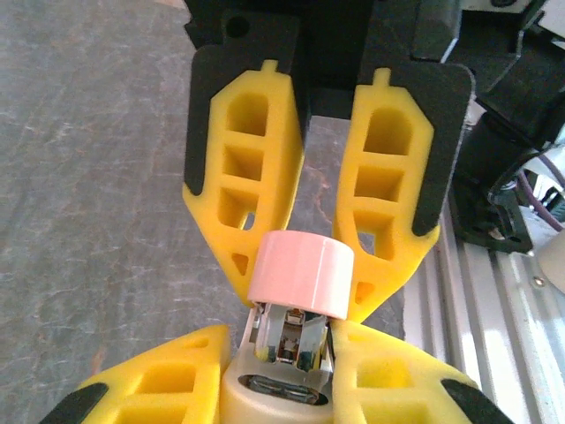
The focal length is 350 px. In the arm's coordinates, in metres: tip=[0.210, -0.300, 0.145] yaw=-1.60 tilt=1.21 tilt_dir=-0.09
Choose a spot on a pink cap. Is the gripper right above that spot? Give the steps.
Pink cap: at (302, 275)
Where the gripper would land: (282, 341)
Error right in the picture ≈ -0.001 m
Error up in the picture ≈ 0.000 m
Picture right, in the arm's axes = (cos(yaw), sin(yaw)) = (cos(-1.60), sin(-1.60)) = (-0.029, -1.000)
Picture up, in the arm's axes = (-sin(yaw), cos(yaw)) = (1.000, -0.029)
Move = error right × picture right + error up × picture up = -0.001 × (-0.029, -1.000) + 0.000 × (1.000, -0.029) = (0.000, 0.001) m
Target = tip + move = (0.210, -0.300) + (0.000, 0.001) = (0.210, -0.299) m
Length of the move = √(0.000² + 0.001²) = 0.001 m
Lined up (within 0.02 m)? 0.001 < 0.02, so yes
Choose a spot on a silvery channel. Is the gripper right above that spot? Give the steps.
Silvery channel: at (282, 339)
Where the gripper would land: (282, 341)
Error right in the picture ≈ -0.003 m
Error up in the picture ≈ -0.008 m
Picture right, in the arm's axes = (cos(yaw), sin(yaw)) = (cos(-1.60), sin(-1.60)) = (-0.029, -1.000)
Picture up, in the arm's axes = (-sin(yaw), cos(yaw)) = (1.000, -0.029)
Move = error right × picture right + error up × picture up = -0.003 × (-0.029, -1.000) + (-0.008) × (1.000, -0.029) = (-0.008, 0.003) m
Target = tip + move = (0.210, -0.300) + (-0.008, 0.003) = (0.202, -0.297) m
Length of the move = √((-0.008)² + 0.003²) = 0.009 m
Lined up (within 0.02 m)? 0.009 < 0.02, so yes
